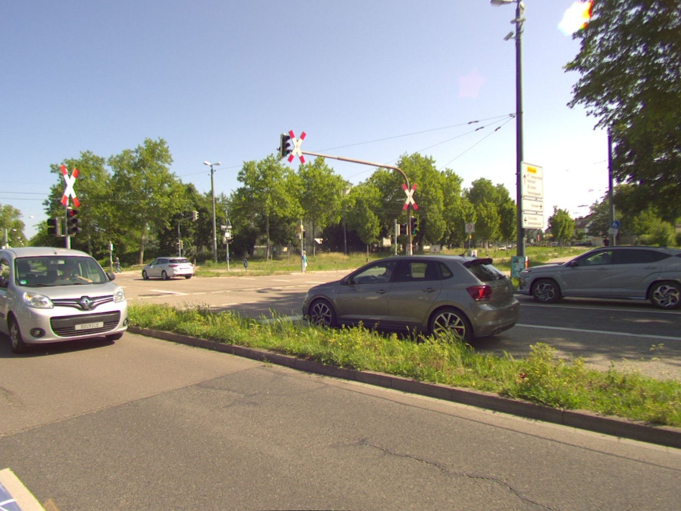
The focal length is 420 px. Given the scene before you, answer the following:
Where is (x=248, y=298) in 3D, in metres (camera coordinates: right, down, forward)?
(-3.21, 1.44, 14.54)

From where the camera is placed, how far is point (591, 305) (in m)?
11.4

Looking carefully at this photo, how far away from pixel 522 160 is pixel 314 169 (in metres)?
42.9

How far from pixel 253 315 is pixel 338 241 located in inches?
2544

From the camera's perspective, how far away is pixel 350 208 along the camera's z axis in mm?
69508

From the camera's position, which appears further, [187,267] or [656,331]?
[187,267]

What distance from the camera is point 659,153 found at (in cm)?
2924

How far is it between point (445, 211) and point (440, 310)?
65215 millimetres

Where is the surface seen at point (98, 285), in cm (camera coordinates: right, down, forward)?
(-491, 59, 827)

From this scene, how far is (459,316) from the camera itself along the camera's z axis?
6803mm

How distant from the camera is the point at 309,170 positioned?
56.1 m

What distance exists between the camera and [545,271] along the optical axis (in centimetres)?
1287

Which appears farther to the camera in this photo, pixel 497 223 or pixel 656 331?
pixel 497 223

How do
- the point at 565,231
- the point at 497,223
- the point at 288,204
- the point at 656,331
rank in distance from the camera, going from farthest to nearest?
the point at 565,231 → the point at 288,204 → the point at 497,223 → the point at 656,331

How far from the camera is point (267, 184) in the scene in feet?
164

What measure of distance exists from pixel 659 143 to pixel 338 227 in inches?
2025

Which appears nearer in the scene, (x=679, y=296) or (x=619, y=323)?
(x=619, y=323)

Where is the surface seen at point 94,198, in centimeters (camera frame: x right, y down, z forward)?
(-3002, -679, 4964)

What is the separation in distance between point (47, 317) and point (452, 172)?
236ft

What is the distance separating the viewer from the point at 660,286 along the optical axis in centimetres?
1110

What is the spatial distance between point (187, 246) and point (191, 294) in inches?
1641

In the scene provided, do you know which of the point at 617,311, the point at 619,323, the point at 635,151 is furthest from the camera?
the point at 635,151

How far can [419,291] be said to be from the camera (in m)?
6.97
